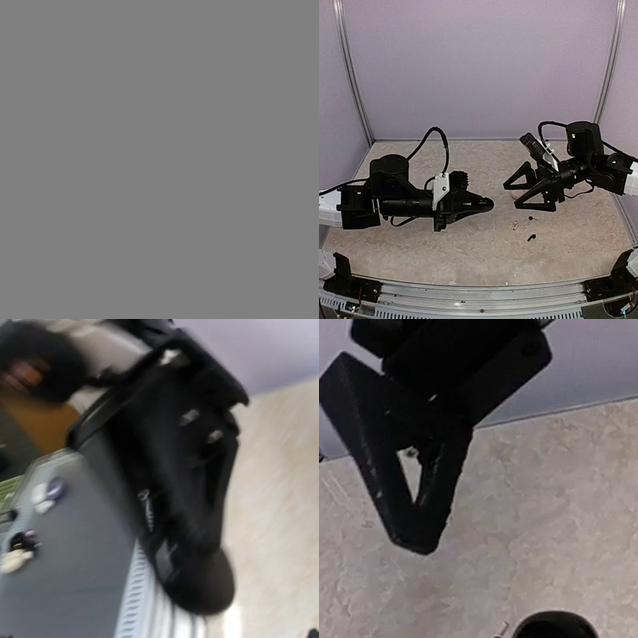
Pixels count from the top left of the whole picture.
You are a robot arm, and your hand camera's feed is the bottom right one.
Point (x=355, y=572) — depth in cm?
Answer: 58.2 cm
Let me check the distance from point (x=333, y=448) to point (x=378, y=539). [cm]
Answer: 38.0 cm
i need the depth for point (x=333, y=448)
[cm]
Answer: 93.3 cm
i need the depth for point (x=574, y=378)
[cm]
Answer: 71.8 cm
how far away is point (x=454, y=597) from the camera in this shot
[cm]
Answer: 49.0 cm
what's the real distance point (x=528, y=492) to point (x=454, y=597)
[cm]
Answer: 15.6 cm
